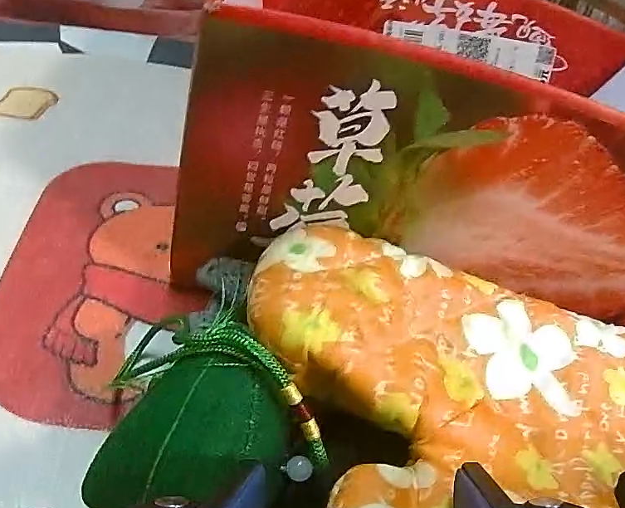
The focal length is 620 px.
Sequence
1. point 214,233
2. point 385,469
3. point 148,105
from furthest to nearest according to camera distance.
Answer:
point 148,105 → point 214,233 → point 385,469

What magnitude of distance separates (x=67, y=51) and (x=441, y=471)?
43.5cm

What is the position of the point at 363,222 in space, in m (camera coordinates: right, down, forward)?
(0.021, -0.013, 0.250)

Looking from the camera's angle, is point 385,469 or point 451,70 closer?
point 385,469

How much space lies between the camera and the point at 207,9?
19.7cm

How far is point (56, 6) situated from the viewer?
0.610m

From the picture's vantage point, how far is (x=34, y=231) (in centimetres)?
28.2

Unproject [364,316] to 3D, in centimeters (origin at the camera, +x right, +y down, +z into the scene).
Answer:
(1.7, 2.0, 19.8)

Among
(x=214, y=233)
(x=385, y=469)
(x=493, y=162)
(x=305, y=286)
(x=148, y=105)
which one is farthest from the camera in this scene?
(x=148, y=105)

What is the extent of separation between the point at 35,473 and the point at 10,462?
1.0 centimetres

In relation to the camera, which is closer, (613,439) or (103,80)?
(613,439)

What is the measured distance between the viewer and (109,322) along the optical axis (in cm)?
24.9

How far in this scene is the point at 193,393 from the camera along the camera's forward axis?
0.171 metres

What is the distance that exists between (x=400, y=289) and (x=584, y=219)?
93mm

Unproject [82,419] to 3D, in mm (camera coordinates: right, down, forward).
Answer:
(-84, 58, 209)

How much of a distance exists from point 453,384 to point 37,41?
45.0 centimetres

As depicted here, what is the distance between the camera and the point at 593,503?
18.4 centimetres

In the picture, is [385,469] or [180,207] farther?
[180,207]

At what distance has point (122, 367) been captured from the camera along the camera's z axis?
231 millimetres

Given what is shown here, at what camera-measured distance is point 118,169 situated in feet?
1.104

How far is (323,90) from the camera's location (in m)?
0.214

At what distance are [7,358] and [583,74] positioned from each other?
16.67 inches

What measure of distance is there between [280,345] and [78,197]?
17.5 centimetres
